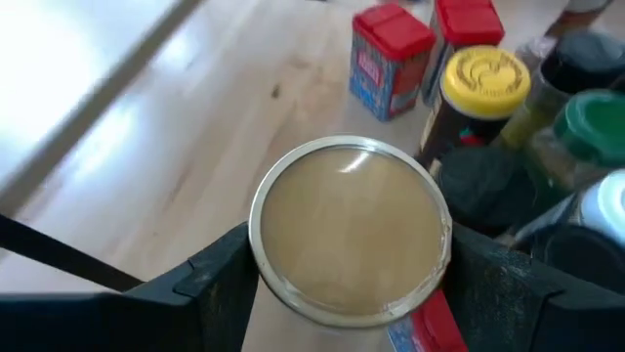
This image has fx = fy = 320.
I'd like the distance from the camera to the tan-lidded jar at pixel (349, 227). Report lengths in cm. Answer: 9.4
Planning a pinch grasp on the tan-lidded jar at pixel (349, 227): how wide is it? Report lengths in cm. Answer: 5.7
